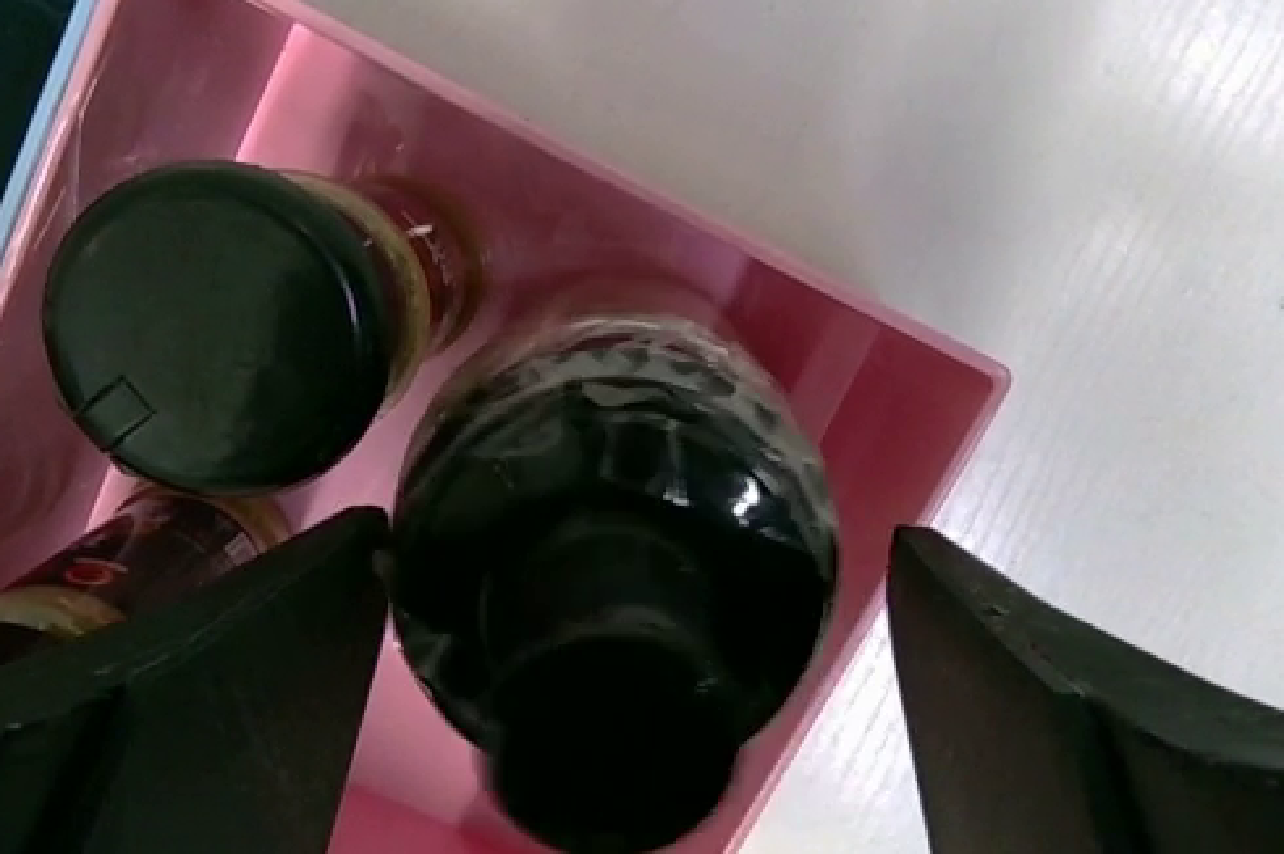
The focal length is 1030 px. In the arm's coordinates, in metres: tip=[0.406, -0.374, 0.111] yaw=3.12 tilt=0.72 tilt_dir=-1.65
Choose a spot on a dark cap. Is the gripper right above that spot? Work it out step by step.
Dark cap: pixel (218, 310)
Going straight down, the gripper lands at: (634, 538)
Offset right in the picture ≈ -0.049 m
Offset up in the picture ≈ 0.034 m
Picture right, in the arm's axes = (cos(yaw), sin(yaw)) = (cos(3.12), sin(3.12)) = (-1.000, 0.022)
Picture up, in the arm's axes = (-sin(yaw), cos(yaw)) = (-0.022, -1.000)
Move = offset right · picture right + offset up · picture up = -0.049 · (-1.000, 0.022) + 0.034 · (-0.022, -1.000) = (0.048, -0.035) m
Goal = tip + move = (0.406, -0.374) + (0.048, -0.035) = (0.454, -0.409) m
Distance to move = √(0.048² + (-0.035)²) = 0.059 m
Lined up (within 0.02 m)? 0.059 ≥ 0.02, so no
